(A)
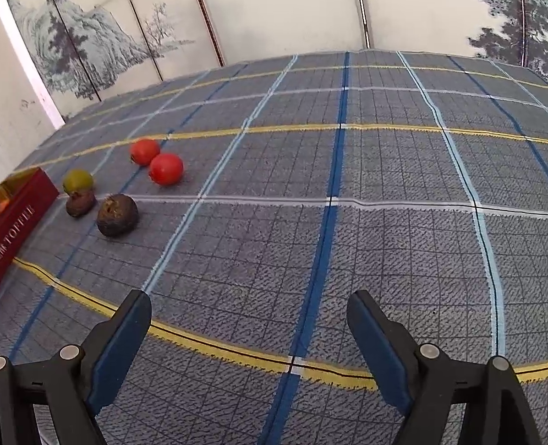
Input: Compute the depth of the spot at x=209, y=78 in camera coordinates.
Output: The image puts the spot at x=209, y=78 at a depth of 51.2cm.
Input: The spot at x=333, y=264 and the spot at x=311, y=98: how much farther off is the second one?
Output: The distance from the camera to the spot at x=311, y=98 minus the distance to the spot at x=333, y=264 comes out to 17.0cm.
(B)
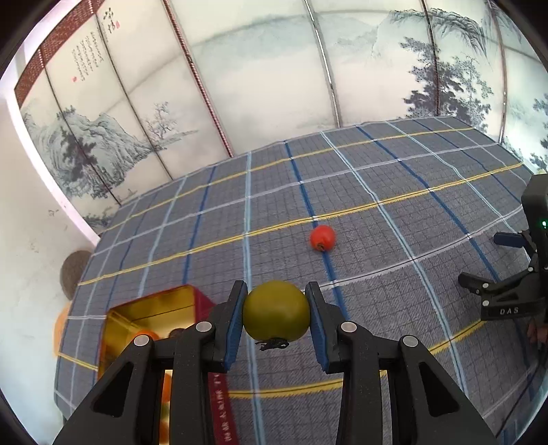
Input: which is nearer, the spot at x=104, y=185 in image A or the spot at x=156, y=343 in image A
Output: Of the spot at x=156, y=343 in image A and the spot at x=104, y=185 in image A, the one nearer the lens is the spot at x=156, y=343 in image A.
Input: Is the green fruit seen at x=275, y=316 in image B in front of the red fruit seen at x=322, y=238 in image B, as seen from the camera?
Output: Yes.
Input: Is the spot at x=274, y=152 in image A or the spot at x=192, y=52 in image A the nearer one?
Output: Between the spot at x=274, y=152 in image A and the spot at x=192, y=52 in image A, the one that comes first in depth is the spot at x=274, y=152 in image A.
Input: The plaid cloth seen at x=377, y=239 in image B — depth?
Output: The camera sees the plaid cloth seen at x=377, y=239 in image B at a depth of 25.0cm.
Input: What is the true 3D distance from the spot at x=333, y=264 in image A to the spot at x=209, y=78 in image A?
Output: The distance separating the spot at x=333, y=264 in image A and the spot at x=209, y=78 in image A is roughly 50.5cm.
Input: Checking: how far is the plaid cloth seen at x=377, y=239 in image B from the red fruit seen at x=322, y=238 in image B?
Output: The vector from the plaid cloth seen at x=377, y=239 in image B to the red fruit seen at x=322, y=238 in image B has a length of 7.5cm.
